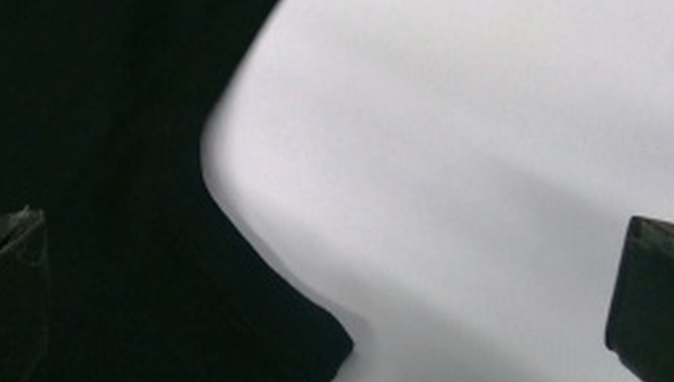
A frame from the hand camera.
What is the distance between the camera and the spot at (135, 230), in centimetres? 17 centimetres, roughly.
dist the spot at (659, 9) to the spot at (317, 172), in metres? I'd say 0.12 metres.
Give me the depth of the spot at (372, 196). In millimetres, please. The depth is 171 millimetres.
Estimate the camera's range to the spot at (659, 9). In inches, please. Roughly 7 inches from the viewpoint.
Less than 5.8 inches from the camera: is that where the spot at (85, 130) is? no
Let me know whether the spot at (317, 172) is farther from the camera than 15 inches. no
